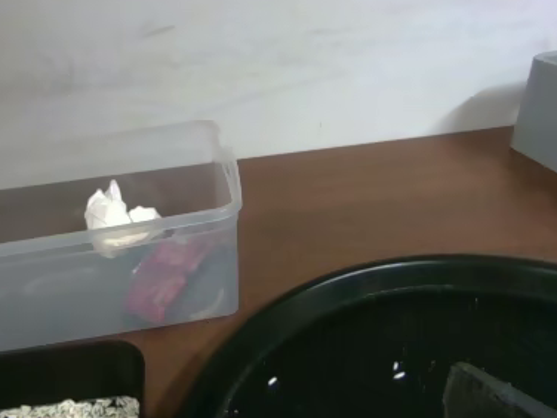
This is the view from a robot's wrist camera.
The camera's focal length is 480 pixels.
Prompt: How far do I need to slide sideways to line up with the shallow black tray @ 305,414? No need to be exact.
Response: 6 cm right.

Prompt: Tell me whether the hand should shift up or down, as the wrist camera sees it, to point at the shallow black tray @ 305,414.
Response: Down.

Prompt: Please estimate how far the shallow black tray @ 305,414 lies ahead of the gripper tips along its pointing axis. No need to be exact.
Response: 13 cm.

